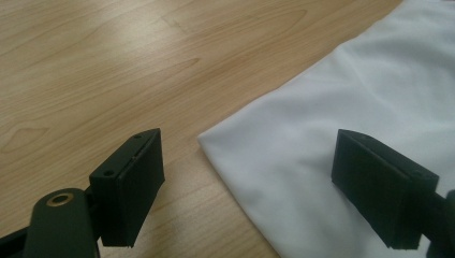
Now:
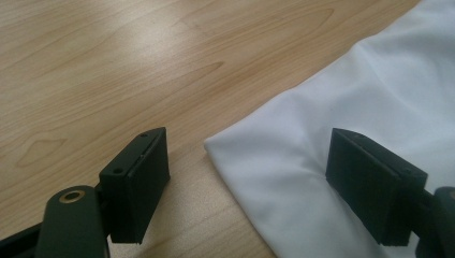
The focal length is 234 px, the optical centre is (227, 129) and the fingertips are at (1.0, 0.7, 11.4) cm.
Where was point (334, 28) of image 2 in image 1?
[305, 28]
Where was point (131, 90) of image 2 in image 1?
[112, 83]
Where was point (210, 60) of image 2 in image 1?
[188, 56]
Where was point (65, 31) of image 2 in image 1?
[49, 26]
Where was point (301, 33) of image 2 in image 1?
[274, 33]
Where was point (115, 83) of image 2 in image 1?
[96, 76]
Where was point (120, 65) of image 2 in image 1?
[102, 59]
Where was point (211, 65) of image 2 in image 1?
[188, 61]
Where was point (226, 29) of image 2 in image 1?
[205, 27]
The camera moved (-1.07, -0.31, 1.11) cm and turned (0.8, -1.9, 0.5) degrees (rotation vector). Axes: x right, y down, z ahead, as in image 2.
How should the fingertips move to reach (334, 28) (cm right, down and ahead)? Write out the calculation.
In image 1: (305, 28)
Lens distortion: small
Corrected for the turn = (305, 28) rotated by (-0.8, 1.9, -0.5) degrees = (312, 30)
Shift in x = 312 - 334 = -22 px
Pixels from centre = 312 - 227 = 85 px
Depth = (focal length * move right - pixels from centre * move ahead) / shift = (234 * (-1.07) - 85 * 1.11) / (-22) = (-250.38 - 94.35) / (-22) = -344.73 / (-22) = 15.7 cm
Right of the camera = (x - centre x) * depth / focal length = (334 - 227) * 15.7 / 234 = 7.2 cm
Down from the camera = (y - centre y) * depth / focal length = (28 - 129) * 15.7 / 234 = -6.8 cm
Offset = (right, down, depth) - fingertips = (7.2, -6.8, 15.7) - (1.0, 0.7, 11.4) = (6.2, -7.5, 4.3) cm
Would the fingertips close on that exact spot? no
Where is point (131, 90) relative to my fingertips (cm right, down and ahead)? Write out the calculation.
In image 1: (112, 83)
Lens distortion: small
Corrected for the turn = (112, 83) rotated by (-0.8, 1.9, -0.5) degrees = (121, 88)
Shift in x = 121 - 131 = -10 px
Pixels from centre = 121 - 227 = -106 px
Depth = (focal length * move right - pixels from centre * move ahead) / shift = (234 * (-1.07) - (-106) * 1.11) / (-10) = (-250.38 - (-117.66)) / (-10) = -132.72 / (-10) = 13.3 cm
Right of the camera = (x - centre x) * depth / focal length = (131 - 227) * 13.3 / 234 = -5.5 cm
Down from the camera = (y - centre y) * depth / focal length = (90 - 129) * 13.3 / 234 = -2.2 cm
Offset = (right, down, depth) - fingertips = (-5.5, -2.2, 13.3) - (1.0, 0.7, 11.4) = (-6.5, -2.9, 1.9) cm
Would the fingertips close on that exact spot? no
